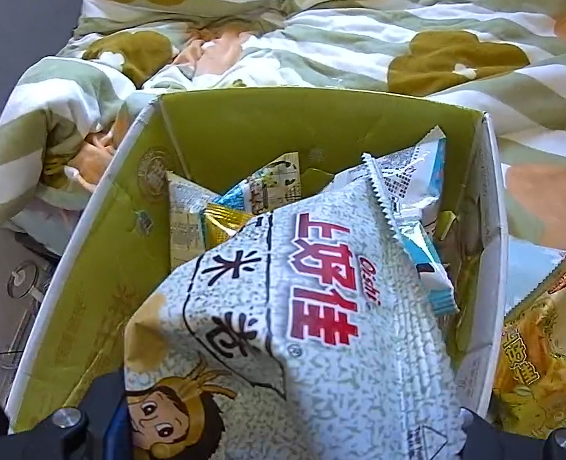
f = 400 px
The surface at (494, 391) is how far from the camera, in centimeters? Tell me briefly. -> Depth: 21.1 cm.
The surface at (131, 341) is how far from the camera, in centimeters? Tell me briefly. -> Depth: 8.5 cm.
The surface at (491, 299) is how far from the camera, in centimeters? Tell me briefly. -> Depth: 17.8 cm.
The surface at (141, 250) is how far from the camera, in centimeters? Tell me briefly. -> Depth: 30.8 cm.
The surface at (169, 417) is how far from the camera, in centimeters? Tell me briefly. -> Depth: 8.4 cm.
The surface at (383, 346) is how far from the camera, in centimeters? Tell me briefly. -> Depth: 8.3 cm.
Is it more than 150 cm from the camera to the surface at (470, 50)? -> no
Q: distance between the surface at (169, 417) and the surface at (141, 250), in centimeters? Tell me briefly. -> About 24.2 cm, straight-line.
